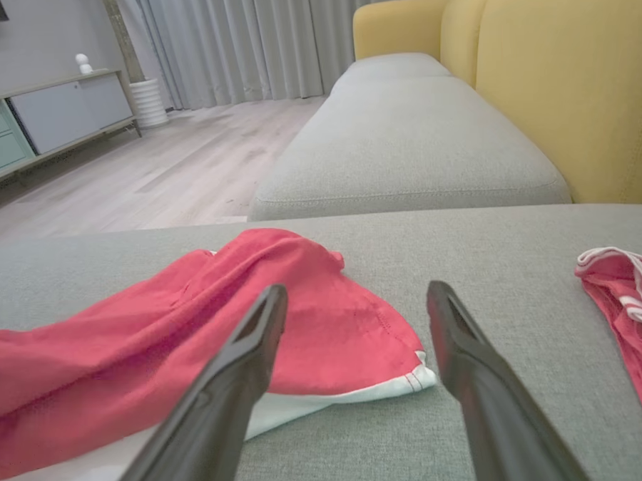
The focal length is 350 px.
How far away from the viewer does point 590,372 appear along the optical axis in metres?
0.192

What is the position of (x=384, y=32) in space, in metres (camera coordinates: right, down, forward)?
(0.440, -1.422, 2.459)

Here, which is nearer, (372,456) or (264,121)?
(372,456)

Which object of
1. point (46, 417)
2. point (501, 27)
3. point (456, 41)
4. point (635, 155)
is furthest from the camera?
point (456, 41)

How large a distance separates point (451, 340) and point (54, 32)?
3.418m

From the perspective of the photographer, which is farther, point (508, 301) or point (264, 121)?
point (264, 121)

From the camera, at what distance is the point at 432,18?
7.607 ft

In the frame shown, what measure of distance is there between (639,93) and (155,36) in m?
4.088

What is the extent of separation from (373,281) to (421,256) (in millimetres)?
58

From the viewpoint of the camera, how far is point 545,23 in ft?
2.298

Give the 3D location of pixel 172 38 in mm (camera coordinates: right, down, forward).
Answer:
(-1388, -1908, 3541)

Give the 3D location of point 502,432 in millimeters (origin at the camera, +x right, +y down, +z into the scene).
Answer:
(32, 34, 57)

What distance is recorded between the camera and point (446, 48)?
80.88 inches

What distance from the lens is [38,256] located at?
0.470 m

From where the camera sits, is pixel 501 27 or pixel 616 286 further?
pixel 501 27

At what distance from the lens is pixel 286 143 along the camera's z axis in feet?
7.185

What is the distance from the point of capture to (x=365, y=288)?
26.2 cm

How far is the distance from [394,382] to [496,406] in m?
0.144

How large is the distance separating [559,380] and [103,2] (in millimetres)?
3816

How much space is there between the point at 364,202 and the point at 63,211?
5.574 feet

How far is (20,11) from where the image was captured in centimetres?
235.2

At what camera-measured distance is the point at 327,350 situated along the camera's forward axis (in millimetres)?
216

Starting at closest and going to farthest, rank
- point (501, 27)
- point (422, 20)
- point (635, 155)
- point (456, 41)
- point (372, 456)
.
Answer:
point (372, 456) < point (635, 155) < point (501, 27) < point (456, 41) < point (422, 20)
